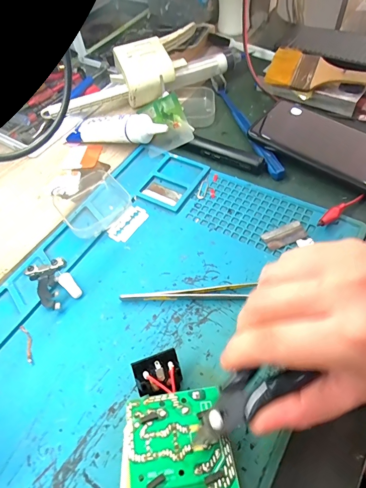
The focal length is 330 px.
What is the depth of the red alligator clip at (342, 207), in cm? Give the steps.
Opposite edges: (319, 226), (362, 194)
Real span across the line of sight ≈ 4.9 cm
Span in the image = √((362 − 319)² + (226 − 194)²) = 54 px
Distance from the camera = focal length × real span ÷ span in the image = 330 × 4.9 ÷ 54 = 29.9 cm
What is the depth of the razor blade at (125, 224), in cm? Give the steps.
Opposite edges: (142, 208), (112, 239)
Real span across the line of sight ≈ 4.1 cm
Span in the image = √((142 − 112)² + (239 − 208)²) = 43 px
Distance from the camera = focal length × real span ÷ span in the image = 330 × 4.1 ÷ 43 = 31.5 cm
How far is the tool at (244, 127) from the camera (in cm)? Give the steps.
Opposite edges: (219, 90), (282, 179)
Real span across the line of sight ≈ 12.5 cm
Span in the image = √((282 − 219)² + (179 − 90)²) = 109 px
Distance from the camera = focal length × real span ÷ span in the image = 330 × 12.5 ÷ 109 = 37.8 cm
